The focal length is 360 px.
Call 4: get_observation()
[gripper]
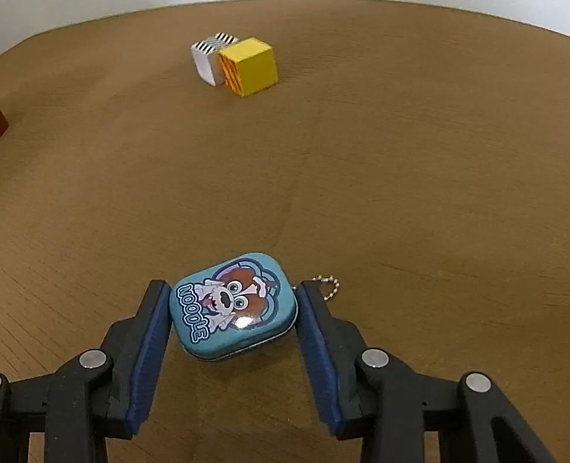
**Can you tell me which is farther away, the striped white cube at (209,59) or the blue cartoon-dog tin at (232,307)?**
The striped white cube.

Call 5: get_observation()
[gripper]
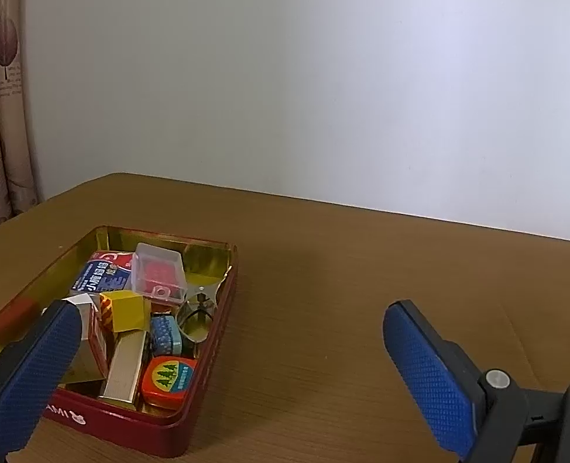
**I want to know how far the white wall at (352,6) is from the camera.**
0.516 metres.

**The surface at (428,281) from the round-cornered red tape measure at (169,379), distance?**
0.330 metres.

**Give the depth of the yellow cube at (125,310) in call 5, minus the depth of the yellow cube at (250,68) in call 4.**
0.047 metres.

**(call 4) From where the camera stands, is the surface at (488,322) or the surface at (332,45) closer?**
The surface at (488,322).

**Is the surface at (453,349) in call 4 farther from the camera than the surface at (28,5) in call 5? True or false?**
False.

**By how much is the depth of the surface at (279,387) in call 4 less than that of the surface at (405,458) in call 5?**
0.087 metres.

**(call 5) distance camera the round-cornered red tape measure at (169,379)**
0.255 metres.

